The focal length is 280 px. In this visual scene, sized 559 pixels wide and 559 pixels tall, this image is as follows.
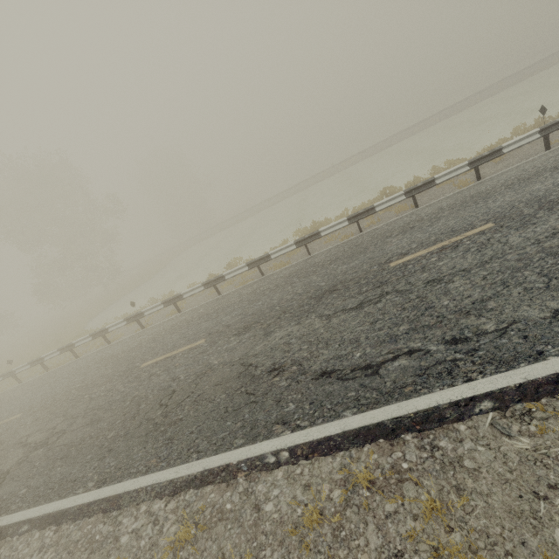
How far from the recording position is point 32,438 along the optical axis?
7.32 meters

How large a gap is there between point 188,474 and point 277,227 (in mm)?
21166

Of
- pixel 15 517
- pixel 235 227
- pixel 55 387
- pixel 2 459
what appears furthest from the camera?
pixel 235 227

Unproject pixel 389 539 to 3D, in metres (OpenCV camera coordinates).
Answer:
(1.00, 2.36, 2.54)

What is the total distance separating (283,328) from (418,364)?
9.92ft

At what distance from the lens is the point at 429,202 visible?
9875 millimetres

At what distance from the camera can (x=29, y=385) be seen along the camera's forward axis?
41.2 ft

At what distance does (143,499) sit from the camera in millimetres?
4152

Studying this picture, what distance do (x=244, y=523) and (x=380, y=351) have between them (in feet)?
9.27

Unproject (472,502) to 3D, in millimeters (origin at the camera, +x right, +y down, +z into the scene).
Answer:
(1723, 1996, 2500)

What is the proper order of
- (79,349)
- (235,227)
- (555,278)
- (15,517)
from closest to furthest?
1. (555,278)
2. (15,517)
3. (79,349)
4. (235,227)

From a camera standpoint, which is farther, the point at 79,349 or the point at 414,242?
the point at 79,349

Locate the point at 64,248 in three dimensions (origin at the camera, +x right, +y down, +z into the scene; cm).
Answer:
(-2071, -298, 2689)

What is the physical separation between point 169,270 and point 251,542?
29.5 m

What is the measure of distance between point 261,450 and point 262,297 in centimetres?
504

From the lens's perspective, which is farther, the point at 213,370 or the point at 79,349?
the point at 79,349

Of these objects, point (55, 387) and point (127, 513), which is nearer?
point (127, 513)

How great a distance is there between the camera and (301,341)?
550cm

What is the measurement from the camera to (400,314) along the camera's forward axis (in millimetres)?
4828

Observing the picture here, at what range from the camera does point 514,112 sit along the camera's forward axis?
2023 cm

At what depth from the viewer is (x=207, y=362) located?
6.53 meters

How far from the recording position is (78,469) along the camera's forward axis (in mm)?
5336
